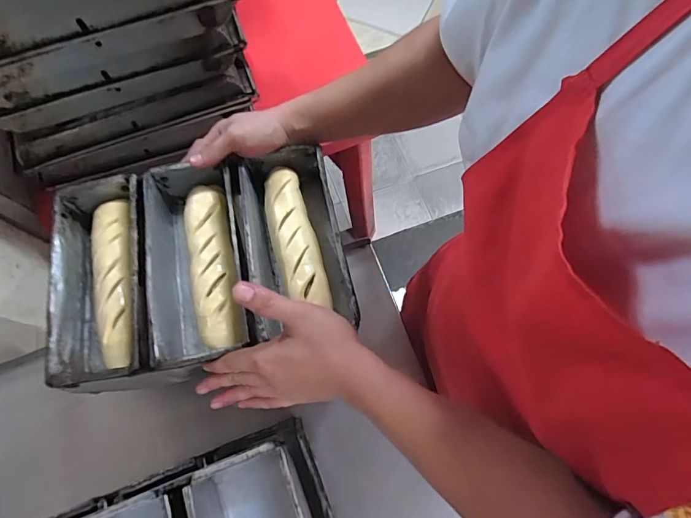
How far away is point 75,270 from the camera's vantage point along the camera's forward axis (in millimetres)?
514

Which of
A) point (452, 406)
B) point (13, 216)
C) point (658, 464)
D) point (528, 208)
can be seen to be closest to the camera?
point (658, 464)

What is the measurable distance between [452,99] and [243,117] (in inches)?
9.41

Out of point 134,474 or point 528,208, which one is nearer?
point 528,208

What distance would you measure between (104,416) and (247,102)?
0.56 m

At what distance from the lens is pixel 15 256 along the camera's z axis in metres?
0.82

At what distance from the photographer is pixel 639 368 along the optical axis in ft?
0.65

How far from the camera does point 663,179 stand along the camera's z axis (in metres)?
0.18

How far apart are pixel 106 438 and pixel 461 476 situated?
0.51 meters

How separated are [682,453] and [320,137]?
1.458 feet

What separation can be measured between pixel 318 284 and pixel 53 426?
438 millimetres

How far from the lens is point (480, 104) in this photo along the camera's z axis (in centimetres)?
31.0

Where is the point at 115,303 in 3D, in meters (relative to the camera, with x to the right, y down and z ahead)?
(-0.261, 0.050, 0.490)

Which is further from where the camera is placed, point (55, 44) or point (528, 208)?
point (55, 44)

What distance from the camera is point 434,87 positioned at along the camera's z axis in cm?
46.7

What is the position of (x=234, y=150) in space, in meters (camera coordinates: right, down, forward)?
(-0.129, -0.127, 0.504)

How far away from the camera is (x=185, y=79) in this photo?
71.9 centimetres

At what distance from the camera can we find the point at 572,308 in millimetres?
221

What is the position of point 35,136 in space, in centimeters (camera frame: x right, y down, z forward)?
(-50.5, -19.9, 70.4)

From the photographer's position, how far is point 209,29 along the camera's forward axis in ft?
2.13

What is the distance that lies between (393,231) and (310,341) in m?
1.25

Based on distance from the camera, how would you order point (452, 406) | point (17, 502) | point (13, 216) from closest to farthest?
point (452, 406) → point (17, 502) → point (13, 216)

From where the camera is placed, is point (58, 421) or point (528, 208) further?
point (58, 421)
